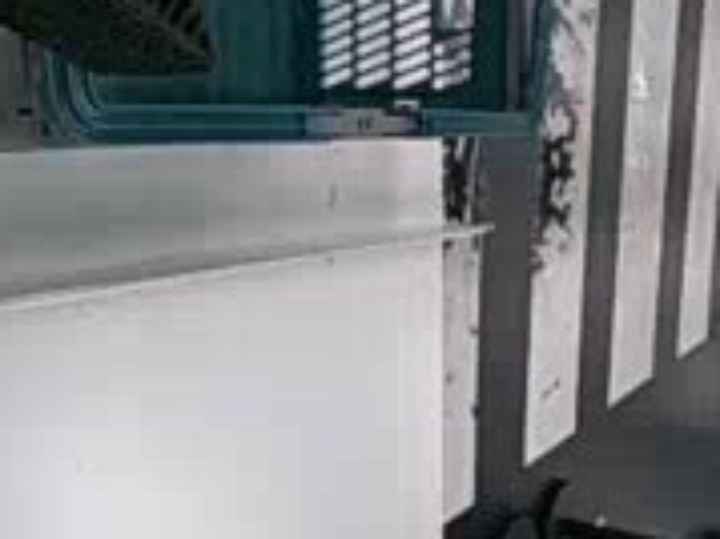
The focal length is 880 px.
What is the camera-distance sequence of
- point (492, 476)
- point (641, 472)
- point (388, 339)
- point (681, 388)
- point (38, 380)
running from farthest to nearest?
point (681, 388) → point (641, 472) → point (492, 476) → point (388, 339) → point (38, 380)

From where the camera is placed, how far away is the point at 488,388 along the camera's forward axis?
245.0 cm

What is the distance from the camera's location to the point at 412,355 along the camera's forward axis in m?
0.695

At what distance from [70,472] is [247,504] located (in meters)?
0.132

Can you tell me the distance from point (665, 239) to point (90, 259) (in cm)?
349.9

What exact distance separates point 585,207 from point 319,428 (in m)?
2.420

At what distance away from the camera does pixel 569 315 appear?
2864mm

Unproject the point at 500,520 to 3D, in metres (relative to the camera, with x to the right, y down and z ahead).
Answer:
(0.429, 0.772, 2.607)

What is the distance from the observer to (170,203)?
493 millimetres

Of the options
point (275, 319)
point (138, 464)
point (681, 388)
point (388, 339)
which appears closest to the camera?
point (138, 464)

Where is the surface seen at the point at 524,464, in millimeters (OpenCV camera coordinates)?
(520, 618, 2690)

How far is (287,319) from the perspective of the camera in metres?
0.573

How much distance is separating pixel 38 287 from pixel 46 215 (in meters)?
0.034

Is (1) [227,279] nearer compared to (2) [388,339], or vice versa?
(1) [227,279]

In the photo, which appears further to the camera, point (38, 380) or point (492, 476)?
point (492, 476)

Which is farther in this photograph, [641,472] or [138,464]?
[641,472]

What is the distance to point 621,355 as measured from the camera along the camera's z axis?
10.963ft

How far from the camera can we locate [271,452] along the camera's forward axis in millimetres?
573

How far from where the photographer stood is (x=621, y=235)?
3.195 meters

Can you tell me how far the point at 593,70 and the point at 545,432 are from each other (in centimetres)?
120.5

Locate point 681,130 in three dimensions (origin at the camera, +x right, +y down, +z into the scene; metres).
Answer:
(1.408, -0.618, 3.683)

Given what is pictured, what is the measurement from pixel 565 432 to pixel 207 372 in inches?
102.68

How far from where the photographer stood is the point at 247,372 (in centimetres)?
55.0
